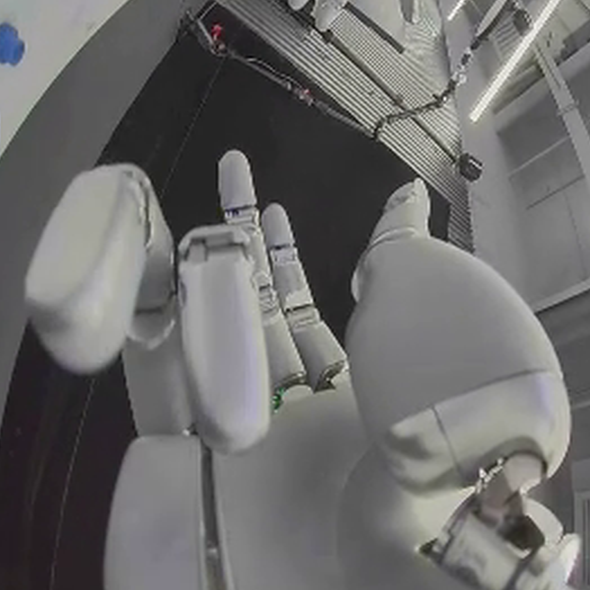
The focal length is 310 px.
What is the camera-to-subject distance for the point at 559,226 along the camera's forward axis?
2.077 metres

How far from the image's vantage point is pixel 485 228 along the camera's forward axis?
6.397ft

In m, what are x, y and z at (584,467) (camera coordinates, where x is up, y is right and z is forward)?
(-1.229, 2.046, 1.530)

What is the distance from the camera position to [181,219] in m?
0.831

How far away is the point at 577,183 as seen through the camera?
6.375 feet

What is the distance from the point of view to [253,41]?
871 millimetres

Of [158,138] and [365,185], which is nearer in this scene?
[158,138]

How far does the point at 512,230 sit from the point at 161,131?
2718 millimetres

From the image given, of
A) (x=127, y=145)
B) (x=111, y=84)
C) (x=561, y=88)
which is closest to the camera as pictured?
(x=111, y=84)

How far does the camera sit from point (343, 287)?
105.2 centimetres

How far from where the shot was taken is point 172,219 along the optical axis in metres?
0.815

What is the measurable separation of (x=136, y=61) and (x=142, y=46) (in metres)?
0.023

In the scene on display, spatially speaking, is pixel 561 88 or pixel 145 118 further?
pixel 561 88

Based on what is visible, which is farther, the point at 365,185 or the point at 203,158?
the point at 365,185

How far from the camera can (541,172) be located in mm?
2263

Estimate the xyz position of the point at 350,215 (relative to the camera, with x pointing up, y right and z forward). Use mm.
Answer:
(234, 201, 1087)

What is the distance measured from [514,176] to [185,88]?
125.98 inches

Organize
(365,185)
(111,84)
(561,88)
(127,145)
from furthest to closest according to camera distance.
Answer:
(561,88) > (365,185) > (127,145) > (111,84)

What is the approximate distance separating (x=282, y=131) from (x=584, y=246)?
106.19 inches

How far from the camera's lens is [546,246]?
7.142 ft

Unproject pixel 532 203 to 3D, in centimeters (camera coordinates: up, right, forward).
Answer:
(65.5, 241.4, 239.2)

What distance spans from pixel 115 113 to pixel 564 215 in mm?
3259

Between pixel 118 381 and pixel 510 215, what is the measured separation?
2.948 meters
